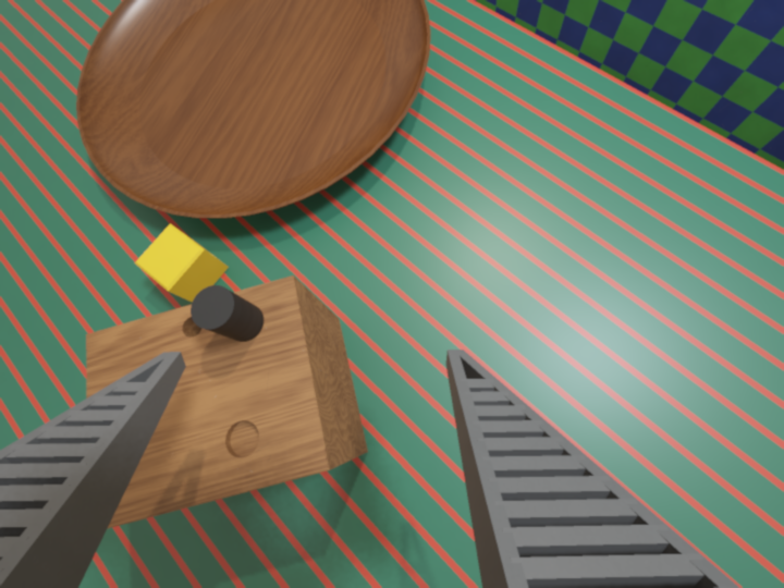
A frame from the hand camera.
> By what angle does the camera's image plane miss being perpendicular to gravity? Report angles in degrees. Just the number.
18
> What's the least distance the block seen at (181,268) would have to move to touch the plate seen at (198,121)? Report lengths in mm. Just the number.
8
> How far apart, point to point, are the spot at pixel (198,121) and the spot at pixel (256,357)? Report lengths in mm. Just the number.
221
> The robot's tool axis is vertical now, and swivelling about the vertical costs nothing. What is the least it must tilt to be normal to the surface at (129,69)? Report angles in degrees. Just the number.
26
